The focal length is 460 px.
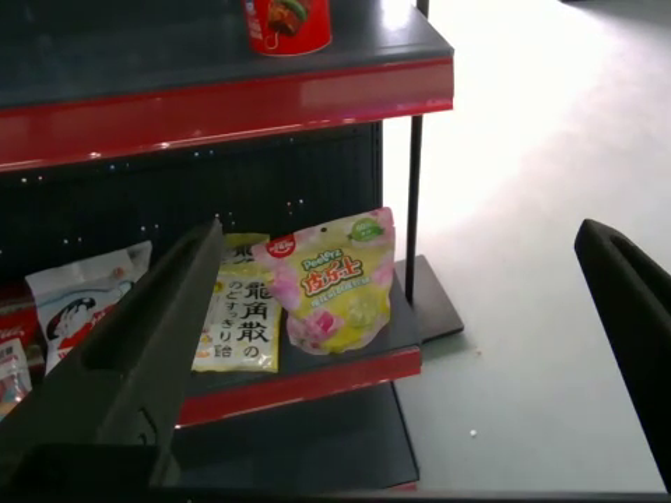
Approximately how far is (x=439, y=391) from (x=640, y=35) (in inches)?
106.82

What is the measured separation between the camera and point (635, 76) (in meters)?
2.353

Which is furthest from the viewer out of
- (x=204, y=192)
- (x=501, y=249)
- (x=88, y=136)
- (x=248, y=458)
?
(x=501, y=249)

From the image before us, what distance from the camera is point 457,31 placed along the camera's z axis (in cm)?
272.7

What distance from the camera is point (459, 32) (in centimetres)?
271.1

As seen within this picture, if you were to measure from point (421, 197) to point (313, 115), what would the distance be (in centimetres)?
146.4

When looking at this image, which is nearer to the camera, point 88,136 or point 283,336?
point 88,136

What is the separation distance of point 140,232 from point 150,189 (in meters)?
0.092

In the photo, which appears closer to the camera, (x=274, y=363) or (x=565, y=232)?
(x=274, y=363)

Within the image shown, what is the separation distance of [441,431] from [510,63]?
6.863 feet

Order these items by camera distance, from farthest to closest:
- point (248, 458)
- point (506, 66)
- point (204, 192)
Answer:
point (506, 66) → point (248, 458) → point (204, 192)

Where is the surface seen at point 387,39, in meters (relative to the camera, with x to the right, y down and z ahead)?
(0.042, -0.169, 0.364)

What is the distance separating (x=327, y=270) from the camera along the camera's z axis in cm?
57.8

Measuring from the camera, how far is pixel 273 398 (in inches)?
25.69

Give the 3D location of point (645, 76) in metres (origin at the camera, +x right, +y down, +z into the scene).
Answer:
(1.665, -0.945, 2.352)

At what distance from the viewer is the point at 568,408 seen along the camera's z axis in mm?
1184

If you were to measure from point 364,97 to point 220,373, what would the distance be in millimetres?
451

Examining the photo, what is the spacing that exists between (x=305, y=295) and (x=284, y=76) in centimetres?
31.0

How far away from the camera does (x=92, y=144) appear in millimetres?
330

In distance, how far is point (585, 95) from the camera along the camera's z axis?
7.305 feet

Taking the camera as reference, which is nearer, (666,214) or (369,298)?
(369,298)

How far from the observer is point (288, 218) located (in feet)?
2.767

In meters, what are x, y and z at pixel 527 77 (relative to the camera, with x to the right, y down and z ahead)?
(1.020, -0.921, 2.360)
